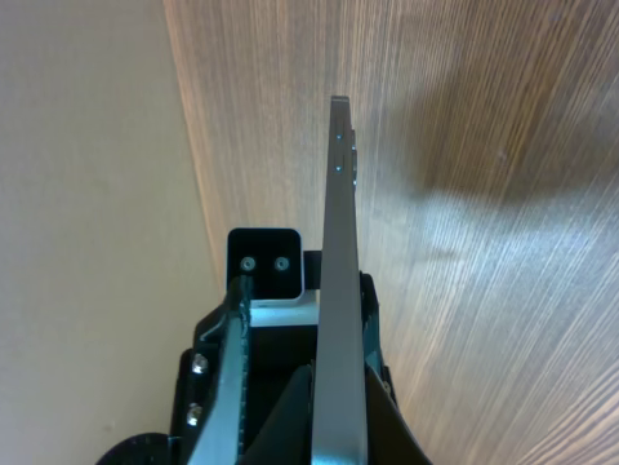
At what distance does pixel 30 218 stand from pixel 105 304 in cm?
16.7

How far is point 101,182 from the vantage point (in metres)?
0.489

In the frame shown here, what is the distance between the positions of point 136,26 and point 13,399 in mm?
462

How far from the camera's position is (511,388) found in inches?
15.00

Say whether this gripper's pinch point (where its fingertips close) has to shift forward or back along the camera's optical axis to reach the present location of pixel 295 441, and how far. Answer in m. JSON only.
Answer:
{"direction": "back", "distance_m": 0.031}

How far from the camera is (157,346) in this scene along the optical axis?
0.696 meters

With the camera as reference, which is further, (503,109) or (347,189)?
(503,109)

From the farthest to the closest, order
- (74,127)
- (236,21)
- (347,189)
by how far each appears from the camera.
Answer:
(74,127) > (236,21) > (347,189)

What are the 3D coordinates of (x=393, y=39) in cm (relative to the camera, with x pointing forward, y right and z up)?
(28.7, 5.9, 13.5)

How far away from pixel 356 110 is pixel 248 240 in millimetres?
166

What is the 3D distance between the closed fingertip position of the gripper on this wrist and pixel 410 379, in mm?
432

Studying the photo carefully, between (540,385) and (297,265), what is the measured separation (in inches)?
10.57

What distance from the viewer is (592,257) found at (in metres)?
0.266

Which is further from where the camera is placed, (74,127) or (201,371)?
(74,127)

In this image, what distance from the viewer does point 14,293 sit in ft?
1.546

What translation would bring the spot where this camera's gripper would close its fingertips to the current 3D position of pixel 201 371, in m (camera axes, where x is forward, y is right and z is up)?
(0.089, -0.052, -0.025)

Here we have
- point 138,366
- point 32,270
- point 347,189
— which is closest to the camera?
point 347,189

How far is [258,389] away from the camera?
0.648 ft

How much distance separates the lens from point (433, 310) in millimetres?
399

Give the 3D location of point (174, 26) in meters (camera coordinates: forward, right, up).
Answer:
(0.452, -0.142, 0.219)

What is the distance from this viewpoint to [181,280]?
2.190ft

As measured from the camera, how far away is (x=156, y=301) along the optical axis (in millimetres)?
644

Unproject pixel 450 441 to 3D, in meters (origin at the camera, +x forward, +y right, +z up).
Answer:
(0.496, 0.172, -0.253)

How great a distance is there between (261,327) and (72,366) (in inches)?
19.26

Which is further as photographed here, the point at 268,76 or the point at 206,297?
the point at 206,297

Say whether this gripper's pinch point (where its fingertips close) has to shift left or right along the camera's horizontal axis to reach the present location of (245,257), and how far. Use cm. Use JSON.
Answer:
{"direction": "left", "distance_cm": 4.1}

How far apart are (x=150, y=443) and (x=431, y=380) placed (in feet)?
1.057
